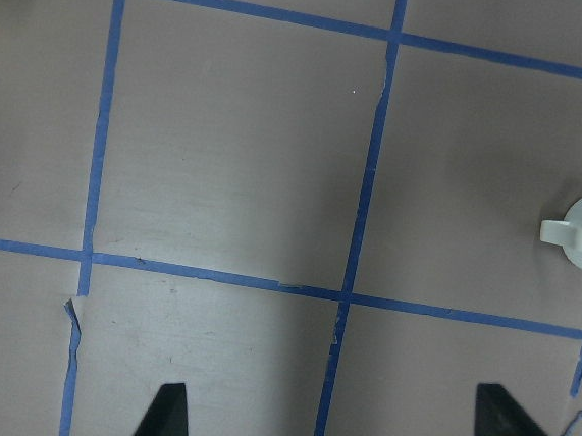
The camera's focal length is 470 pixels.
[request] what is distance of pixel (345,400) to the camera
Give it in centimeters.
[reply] approximately 45.2 cm
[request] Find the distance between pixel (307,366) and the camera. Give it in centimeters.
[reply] approximately 44.8 cm
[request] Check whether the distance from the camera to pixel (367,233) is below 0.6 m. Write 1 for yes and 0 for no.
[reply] 1
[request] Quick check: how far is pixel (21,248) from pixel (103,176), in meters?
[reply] approximately 0.100 m
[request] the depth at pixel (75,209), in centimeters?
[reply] approximately 42.6 cm
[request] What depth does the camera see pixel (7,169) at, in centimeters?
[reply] approximately 42.0 cm
